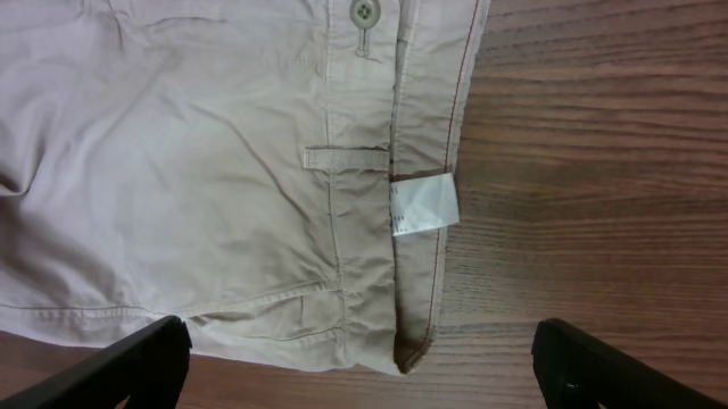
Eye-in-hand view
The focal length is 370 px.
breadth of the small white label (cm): 4
